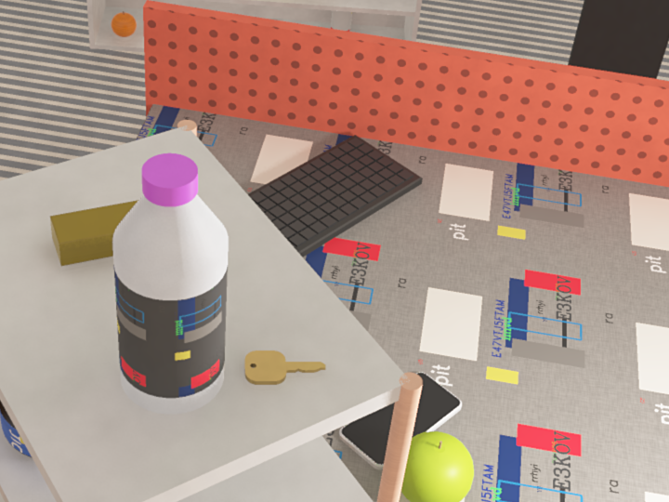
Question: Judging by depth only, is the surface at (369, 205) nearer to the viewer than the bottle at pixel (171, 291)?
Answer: nope

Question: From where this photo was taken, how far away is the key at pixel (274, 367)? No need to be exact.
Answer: 0.7 metres

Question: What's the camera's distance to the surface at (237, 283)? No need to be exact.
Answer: 0.8 metres

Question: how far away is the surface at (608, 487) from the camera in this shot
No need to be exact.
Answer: 1.3 metres

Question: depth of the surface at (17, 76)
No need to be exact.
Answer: 2.8 metres

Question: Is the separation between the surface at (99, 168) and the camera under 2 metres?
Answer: yep

